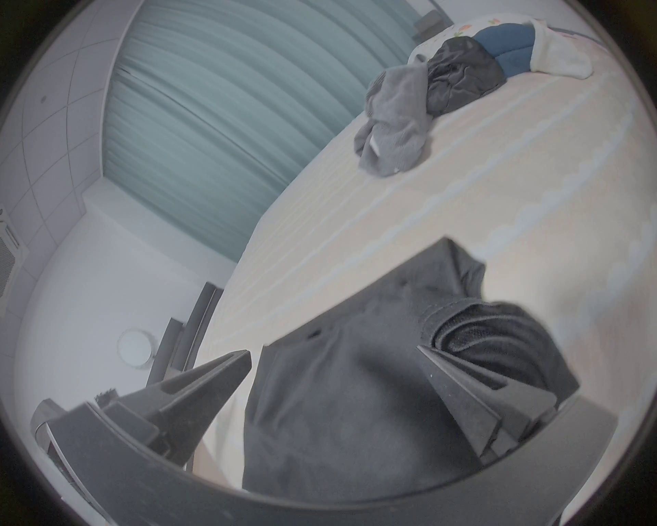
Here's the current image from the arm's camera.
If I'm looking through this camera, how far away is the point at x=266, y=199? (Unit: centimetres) 165.7
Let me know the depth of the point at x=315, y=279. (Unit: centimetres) 26.4
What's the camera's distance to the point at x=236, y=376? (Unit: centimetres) 7.1
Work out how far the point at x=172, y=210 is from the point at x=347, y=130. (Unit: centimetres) 230.3
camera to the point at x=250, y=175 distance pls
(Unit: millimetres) 1466
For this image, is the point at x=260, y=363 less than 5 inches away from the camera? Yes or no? No.
